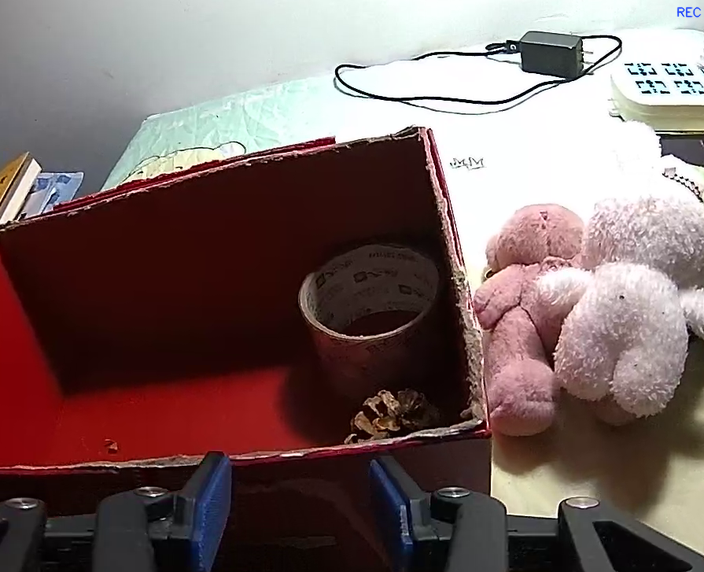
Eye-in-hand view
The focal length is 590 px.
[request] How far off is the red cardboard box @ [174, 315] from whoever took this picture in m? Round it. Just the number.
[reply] 0.41
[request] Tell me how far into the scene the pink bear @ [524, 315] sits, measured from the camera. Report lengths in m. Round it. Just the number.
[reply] 0.34
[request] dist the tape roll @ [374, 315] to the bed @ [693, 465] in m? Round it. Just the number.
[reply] 0.23
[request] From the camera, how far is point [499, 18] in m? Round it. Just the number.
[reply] 0.66
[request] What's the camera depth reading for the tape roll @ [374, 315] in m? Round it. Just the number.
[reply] 0.40
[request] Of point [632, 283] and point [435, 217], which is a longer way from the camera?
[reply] point [435, 217]
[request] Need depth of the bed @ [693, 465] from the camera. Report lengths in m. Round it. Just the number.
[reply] 0.28
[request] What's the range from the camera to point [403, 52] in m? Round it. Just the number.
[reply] 0.70
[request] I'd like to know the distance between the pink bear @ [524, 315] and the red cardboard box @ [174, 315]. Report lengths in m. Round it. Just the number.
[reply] 0.24
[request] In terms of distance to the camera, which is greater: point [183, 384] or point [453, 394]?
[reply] point [183, 384]
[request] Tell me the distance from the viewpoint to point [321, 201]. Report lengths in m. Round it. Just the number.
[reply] 0.35
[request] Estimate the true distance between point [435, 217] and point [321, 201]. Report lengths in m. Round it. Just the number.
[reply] 0.07
